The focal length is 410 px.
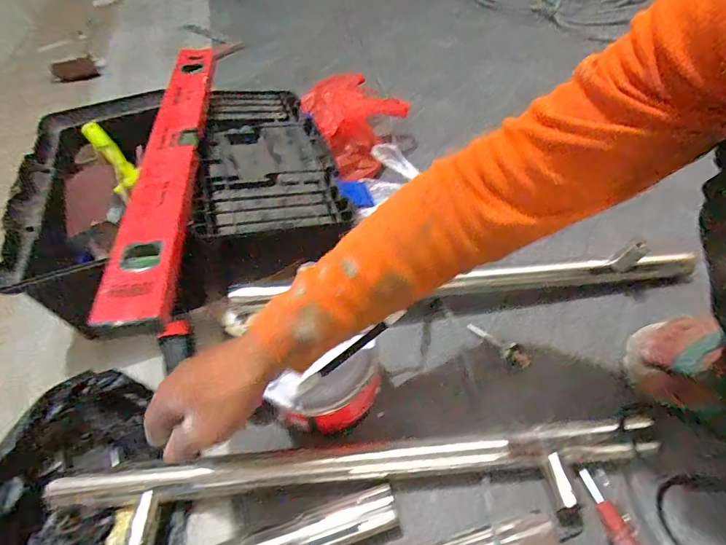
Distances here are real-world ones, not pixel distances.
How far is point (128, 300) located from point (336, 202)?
0.281 m

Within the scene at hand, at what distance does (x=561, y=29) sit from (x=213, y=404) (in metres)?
1.343

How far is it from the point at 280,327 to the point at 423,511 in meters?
0.256

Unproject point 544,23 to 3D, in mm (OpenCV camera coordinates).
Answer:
(513, -704, 1158)

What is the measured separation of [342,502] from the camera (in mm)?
390

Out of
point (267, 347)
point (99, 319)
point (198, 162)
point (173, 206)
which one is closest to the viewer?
point (267, 347)

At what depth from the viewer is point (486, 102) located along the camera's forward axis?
2.947 feet

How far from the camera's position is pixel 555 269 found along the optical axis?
1.743 ft

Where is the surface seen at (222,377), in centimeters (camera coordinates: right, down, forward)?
(-10.1, 7.6, 29.5)

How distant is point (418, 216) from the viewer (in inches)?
12.04

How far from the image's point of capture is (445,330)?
1.736 ft

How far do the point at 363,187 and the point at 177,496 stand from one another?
0.440 m

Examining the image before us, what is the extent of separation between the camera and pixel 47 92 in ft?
3.890

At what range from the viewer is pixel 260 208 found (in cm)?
52.8

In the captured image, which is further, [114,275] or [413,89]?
[413,89]

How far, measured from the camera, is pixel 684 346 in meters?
0.463

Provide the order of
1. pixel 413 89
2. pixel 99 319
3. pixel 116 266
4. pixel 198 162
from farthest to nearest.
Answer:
pixel 413 89 → pixel 198 162 → pixel 116 266 → pixel 99 319

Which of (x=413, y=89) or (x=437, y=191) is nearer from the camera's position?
(x=437, y=191)

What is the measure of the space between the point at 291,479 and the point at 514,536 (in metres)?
0.210

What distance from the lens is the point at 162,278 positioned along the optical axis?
0.396m

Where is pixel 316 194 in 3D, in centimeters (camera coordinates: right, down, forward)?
(-6.4, -10.8, 56.3)

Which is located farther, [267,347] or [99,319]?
[99,319]

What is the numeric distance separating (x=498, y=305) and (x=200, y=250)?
0.380 meters
